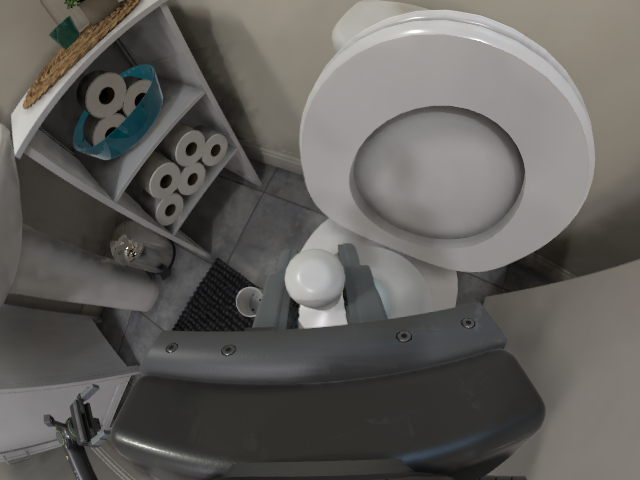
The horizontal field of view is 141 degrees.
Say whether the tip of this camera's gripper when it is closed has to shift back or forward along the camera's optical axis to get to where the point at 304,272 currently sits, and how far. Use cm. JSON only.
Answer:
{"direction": "back", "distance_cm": 6.7}

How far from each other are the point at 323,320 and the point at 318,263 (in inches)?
9.74

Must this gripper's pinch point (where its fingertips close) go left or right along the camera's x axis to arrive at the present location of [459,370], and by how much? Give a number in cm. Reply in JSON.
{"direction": "right", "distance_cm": 3.4}

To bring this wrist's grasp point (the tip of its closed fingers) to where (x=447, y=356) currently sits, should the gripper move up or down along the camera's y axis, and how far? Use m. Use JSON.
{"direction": "down", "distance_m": 0.017}

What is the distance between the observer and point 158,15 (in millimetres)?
305

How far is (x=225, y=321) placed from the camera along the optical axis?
892 millimetres

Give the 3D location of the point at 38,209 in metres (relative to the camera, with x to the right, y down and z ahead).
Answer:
(-0.935, -0.101, 0.495)

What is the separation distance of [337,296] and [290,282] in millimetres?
19

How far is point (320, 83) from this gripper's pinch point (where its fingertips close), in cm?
17.1

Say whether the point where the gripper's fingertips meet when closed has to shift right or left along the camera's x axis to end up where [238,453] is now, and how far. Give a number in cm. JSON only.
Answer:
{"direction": "left", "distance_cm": 1.6}

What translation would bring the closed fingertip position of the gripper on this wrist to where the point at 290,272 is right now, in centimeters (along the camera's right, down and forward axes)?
(-1.1, 0.0, -6.4)

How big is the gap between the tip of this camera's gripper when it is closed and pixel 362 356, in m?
0.103

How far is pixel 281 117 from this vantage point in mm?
745

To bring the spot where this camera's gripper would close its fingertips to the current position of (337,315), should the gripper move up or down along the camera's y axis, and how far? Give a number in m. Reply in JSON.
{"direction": "down", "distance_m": 0.084}

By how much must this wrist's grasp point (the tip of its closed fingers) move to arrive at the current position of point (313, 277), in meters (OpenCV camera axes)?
(-0.002, 0.001, -0.068)

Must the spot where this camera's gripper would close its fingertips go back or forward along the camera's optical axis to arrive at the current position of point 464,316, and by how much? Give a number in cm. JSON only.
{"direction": "back", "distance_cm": 9.4}

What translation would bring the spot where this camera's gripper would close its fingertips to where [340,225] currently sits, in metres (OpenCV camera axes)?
(0.044, -0.044, 0.387)

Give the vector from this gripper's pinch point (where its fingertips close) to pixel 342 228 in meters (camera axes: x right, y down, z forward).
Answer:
(0.048, -0.037, 0.385)

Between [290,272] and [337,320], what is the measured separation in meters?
0.246

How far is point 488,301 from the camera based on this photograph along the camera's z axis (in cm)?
79.4
